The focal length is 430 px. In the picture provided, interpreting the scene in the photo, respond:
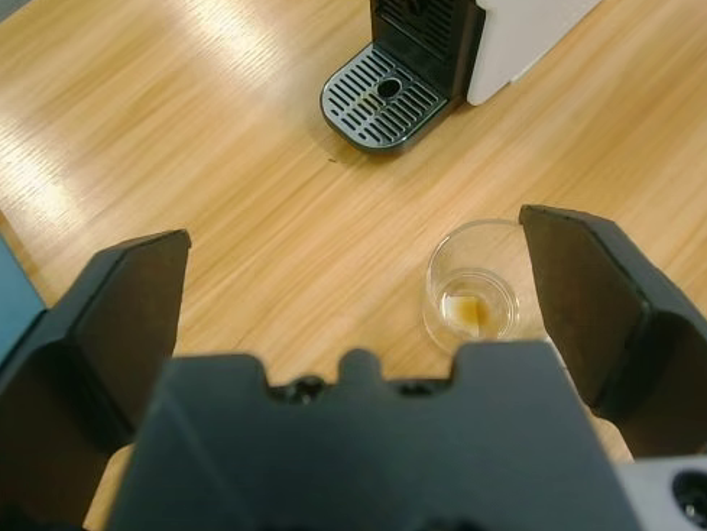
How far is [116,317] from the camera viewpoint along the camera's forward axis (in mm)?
84

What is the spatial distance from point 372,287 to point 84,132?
29.3cm

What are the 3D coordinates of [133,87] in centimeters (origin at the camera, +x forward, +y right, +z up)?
(39.0, -20.0, 16.2)

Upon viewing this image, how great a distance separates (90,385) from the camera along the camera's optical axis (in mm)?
77

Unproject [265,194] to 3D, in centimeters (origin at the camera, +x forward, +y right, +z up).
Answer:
(34.5, -7.1, 5.7)

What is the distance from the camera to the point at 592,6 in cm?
35.5

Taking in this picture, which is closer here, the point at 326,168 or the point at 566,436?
the point at 566,436

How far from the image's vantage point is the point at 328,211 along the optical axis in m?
0.335

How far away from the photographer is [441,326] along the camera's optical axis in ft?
0.984

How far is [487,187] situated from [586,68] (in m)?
0.138

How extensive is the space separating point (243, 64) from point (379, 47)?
5.03 inches

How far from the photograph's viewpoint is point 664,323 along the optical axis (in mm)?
72

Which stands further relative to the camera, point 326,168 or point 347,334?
point 326,168

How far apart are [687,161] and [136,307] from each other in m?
0.384

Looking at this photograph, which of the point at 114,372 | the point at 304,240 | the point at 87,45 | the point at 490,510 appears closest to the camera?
the point at 490,510

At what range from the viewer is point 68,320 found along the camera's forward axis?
0.075 m

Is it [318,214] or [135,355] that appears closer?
[135,355]

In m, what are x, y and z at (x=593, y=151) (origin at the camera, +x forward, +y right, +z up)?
(0.328, 0.185, 0.088)

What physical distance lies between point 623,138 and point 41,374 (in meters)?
0.385

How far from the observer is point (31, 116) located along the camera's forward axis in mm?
390

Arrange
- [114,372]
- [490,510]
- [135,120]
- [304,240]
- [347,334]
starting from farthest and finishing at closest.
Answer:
[135,120], [304,240], [347,334], [114,372], [490,510]

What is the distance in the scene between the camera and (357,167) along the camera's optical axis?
0.345 meters

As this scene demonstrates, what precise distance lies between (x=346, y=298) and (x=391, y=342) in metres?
0.045
